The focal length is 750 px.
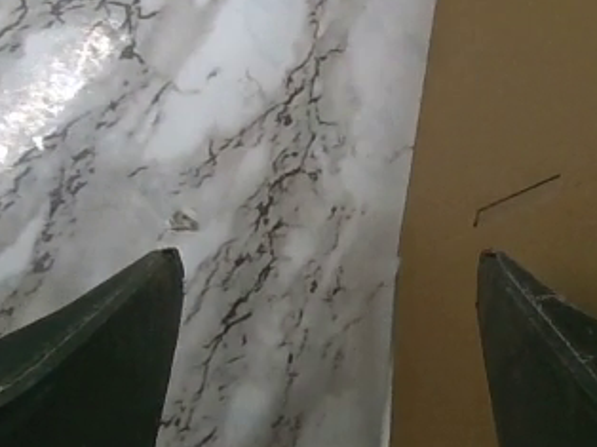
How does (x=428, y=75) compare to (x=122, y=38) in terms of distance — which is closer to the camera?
(x=122, y=38)

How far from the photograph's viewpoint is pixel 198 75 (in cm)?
18.9

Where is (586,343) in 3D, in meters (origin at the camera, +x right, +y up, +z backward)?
(0.037, -0.015, -0.094)

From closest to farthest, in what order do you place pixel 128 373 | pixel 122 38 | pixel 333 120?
1. pixel 128 373
2. pixel 122 38
3. pixel 333 120

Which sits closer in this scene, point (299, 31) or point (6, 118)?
point (6, 118)

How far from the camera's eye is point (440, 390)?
176mm

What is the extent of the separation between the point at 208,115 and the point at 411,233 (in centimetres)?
6.4

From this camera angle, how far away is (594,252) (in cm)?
13.8

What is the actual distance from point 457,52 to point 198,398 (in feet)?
0.39

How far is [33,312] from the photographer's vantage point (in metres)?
0.16

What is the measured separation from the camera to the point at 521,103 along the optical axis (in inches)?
6.79

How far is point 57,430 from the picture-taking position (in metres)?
0.09

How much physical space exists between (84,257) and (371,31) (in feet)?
0.36

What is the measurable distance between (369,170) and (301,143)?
0.89 inches

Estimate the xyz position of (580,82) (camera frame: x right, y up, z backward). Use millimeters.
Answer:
(61, 30, -155)

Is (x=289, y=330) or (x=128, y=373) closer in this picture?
(x=128, y=373)

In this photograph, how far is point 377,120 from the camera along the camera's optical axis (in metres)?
0.22

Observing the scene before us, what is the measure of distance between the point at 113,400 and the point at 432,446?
0.09 m

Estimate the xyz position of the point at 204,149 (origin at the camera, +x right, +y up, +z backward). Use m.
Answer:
(-0.023, 0.019, -0.186)

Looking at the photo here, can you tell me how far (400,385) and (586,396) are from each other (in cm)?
11.9

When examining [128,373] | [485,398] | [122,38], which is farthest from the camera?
[122,38]

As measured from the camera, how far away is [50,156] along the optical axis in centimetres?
16.7

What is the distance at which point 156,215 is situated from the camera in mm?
177
